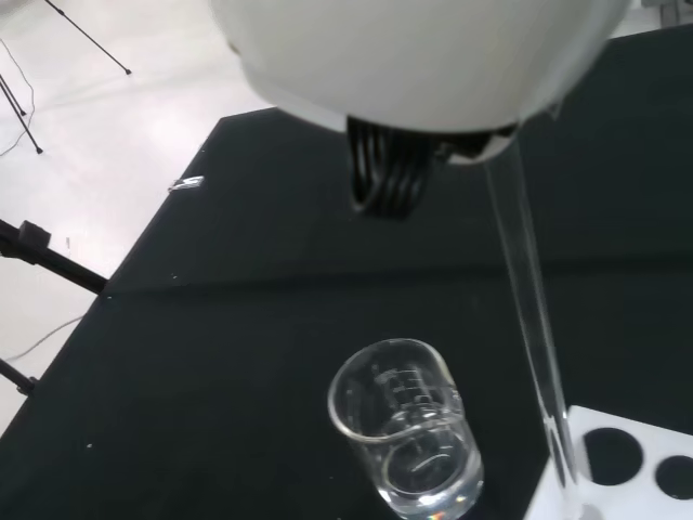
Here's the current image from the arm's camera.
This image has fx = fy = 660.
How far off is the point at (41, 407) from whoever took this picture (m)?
roughly 0.601 m
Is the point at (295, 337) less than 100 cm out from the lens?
yes
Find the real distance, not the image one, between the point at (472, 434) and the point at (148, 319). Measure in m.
roughly 0.351 m
